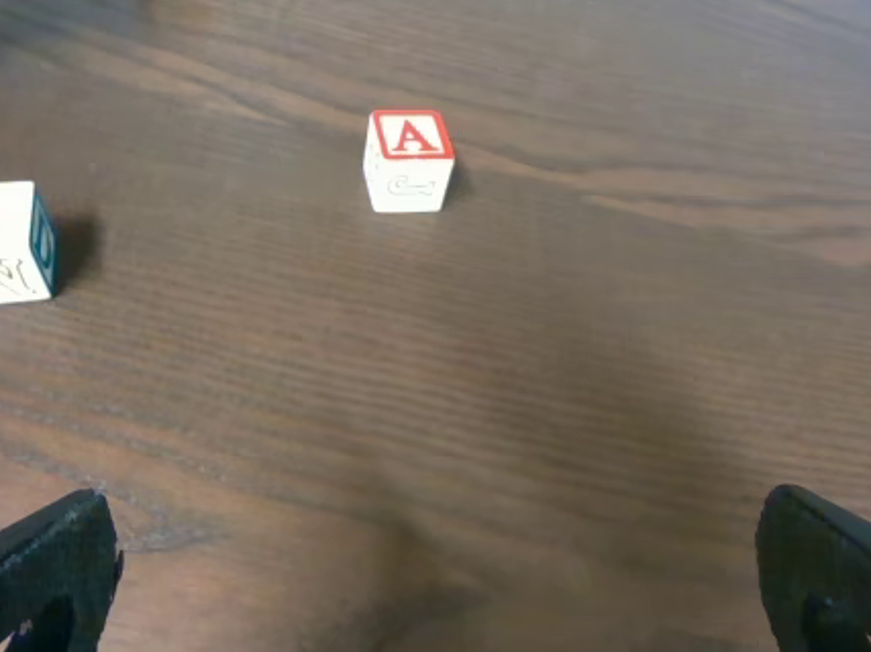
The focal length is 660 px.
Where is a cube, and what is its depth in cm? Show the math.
Position in the image: (406, 147)
Edges: (408, 111), (408, 210)
Apparent size = 210 − 111 = 99 px
True size ≈ 4.0 cm
Depth = focal length × true size / apparent size = 660 × 4.0 / 99 = 26.7 cm
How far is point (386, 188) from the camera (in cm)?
26.7
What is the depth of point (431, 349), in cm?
24.3
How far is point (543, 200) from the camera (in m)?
0.30
